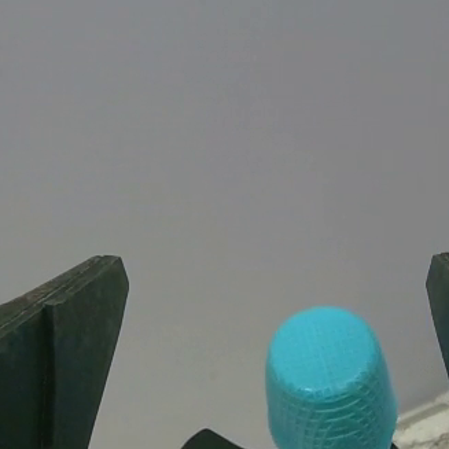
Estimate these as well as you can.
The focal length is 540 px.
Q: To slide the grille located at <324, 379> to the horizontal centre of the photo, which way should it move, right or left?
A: left
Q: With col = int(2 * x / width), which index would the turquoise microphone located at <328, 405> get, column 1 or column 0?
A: column 1
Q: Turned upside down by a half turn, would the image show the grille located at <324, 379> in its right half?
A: no
